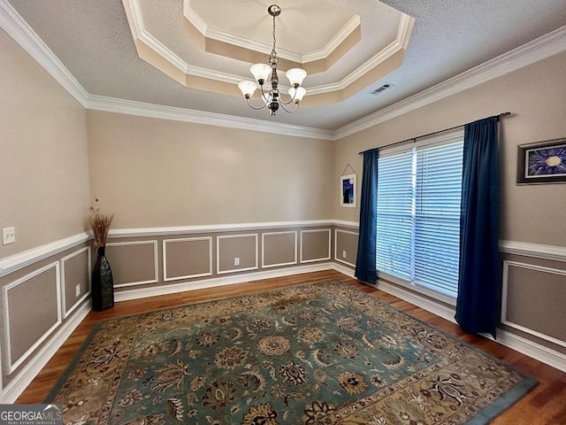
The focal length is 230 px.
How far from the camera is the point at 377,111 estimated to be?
12.1 feet

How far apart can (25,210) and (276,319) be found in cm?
254

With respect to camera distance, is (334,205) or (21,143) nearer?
(21,143)

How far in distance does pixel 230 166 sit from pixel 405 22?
2.91 m

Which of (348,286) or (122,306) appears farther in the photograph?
(348,286)

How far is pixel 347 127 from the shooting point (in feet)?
14.5

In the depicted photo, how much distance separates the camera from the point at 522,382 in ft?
6.04

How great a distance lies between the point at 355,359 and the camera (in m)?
2.12

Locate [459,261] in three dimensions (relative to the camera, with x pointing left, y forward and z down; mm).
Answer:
(-2010, 2664, 559)

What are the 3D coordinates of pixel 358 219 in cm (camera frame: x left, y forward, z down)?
(-137, 425, 12)

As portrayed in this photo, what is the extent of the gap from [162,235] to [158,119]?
69.0 inches

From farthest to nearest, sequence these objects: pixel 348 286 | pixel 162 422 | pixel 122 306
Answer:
1. pixel 348 286
2. pixel 122 306
3. pixel 162 422

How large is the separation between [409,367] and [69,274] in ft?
11.6

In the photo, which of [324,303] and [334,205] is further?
[334,205]

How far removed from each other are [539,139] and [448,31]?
1278 mm

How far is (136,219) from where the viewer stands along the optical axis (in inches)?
135

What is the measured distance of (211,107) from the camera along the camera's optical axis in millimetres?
3510

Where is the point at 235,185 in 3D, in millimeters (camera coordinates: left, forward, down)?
(822, 4062, -469)

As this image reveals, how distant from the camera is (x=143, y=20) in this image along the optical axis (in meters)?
2.08

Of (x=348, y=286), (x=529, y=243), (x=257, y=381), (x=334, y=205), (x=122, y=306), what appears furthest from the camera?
(x=334, y=205)

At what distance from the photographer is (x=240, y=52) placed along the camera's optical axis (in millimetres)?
2701

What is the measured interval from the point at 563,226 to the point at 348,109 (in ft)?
8.90

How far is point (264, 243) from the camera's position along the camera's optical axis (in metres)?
4.30
